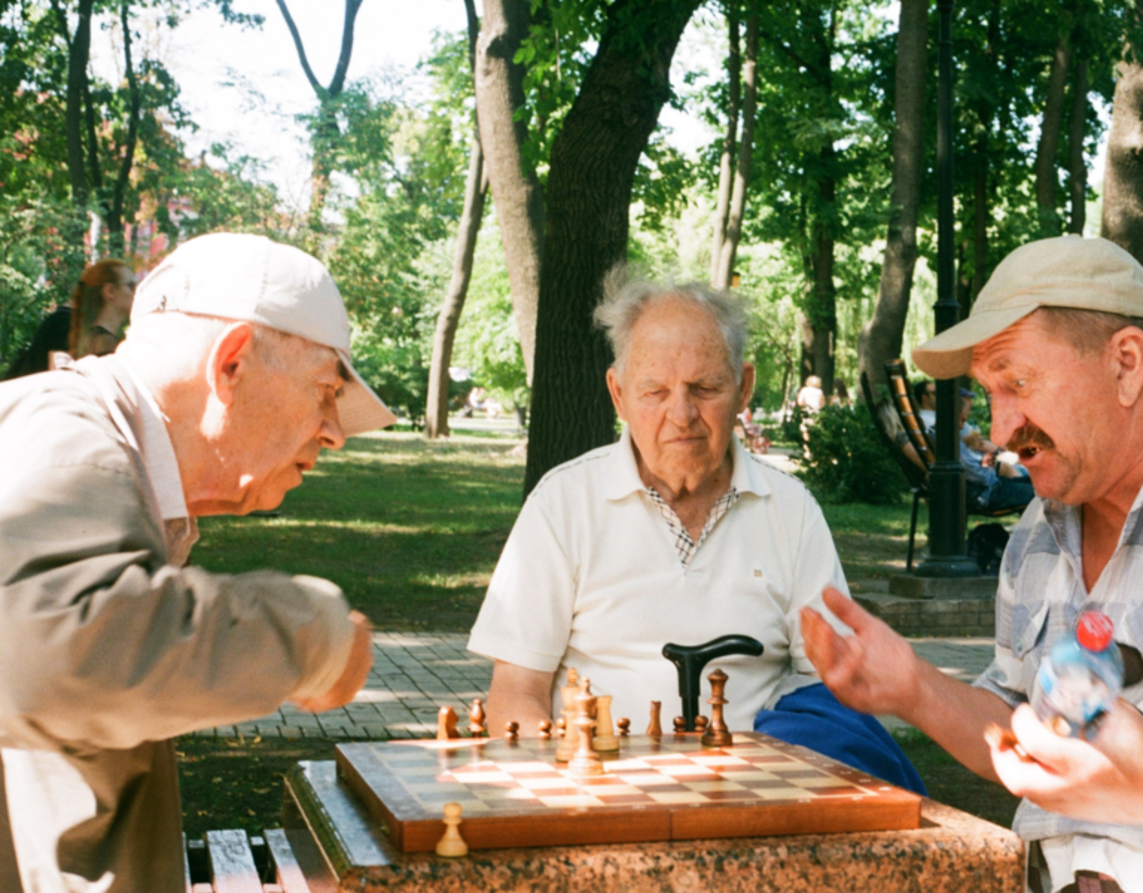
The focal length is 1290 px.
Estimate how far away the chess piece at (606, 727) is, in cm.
222.8
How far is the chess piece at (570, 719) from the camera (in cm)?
213.7
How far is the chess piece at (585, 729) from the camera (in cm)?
203.9
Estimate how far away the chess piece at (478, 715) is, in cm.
243.6
